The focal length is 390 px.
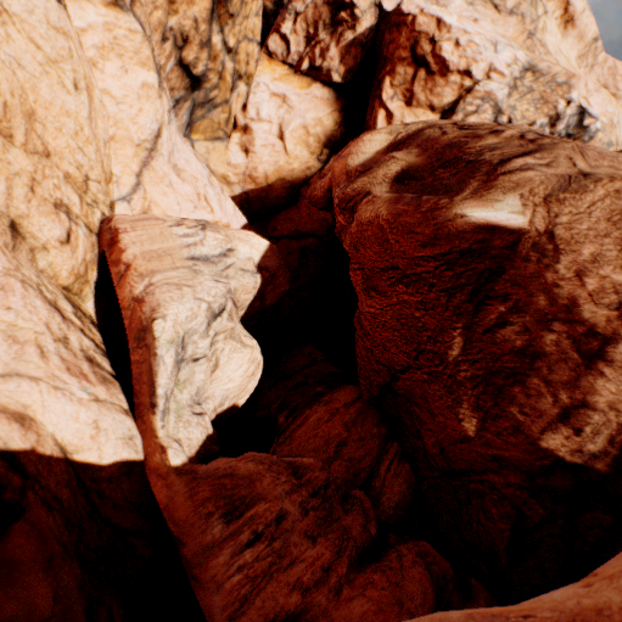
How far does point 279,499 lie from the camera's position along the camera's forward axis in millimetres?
8543

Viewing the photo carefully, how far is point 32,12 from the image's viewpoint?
11.5m

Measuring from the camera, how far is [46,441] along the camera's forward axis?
7.71m

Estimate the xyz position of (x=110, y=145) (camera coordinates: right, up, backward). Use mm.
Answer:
(-7590, 6279, -15488)

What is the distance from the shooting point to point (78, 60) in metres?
13.2

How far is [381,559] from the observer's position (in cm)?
834

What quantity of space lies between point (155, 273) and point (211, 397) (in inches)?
171

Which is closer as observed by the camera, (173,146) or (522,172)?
(522,172)

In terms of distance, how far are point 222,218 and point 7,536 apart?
1528 centimetres

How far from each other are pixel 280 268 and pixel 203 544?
10768 millimetres

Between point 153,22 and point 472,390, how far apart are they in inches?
839

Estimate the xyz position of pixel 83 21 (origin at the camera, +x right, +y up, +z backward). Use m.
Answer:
(-8.04, 10.29, -14.63)

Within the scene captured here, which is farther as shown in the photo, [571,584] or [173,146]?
[173,146]

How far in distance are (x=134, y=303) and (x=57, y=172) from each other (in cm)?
458

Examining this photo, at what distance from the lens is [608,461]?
9.28 m

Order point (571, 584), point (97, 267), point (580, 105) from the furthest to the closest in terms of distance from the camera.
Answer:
point (580, 105) → point (97, 267) → point (571, 584)

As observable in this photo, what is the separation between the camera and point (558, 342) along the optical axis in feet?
30.2

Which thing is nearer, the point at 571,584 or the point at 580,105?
the point at 571,584

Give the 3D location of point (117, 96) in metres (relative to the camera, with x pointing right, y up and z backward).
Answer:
(-7.36, 8.19, -15.63)

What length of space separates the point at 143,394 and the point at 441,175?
1155cm

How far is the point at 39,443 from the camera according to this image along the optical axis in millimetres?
7520

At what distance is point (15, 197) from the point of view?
9988 millimetres

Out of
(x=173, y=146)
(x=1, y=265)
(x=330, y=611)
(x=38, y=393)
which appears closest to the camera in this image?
(x=330, y=611)
